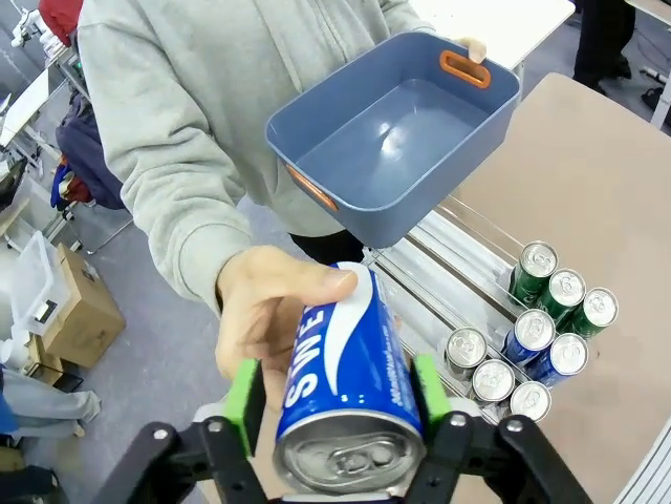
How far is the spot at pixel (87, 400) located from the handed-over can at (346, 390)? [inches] 83.0 in.
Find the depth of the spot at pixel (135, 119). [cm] 36.0 cm.
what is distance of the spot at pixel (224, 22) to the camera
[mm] 374 mm.
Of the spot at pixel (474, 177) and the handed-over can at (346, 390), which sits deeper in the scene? The spot at pixel (474, 177).
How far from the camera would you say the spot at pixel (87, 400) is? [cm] 158.3 cm.
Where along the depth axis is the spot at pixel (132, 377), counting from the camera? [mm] 1677 mm.
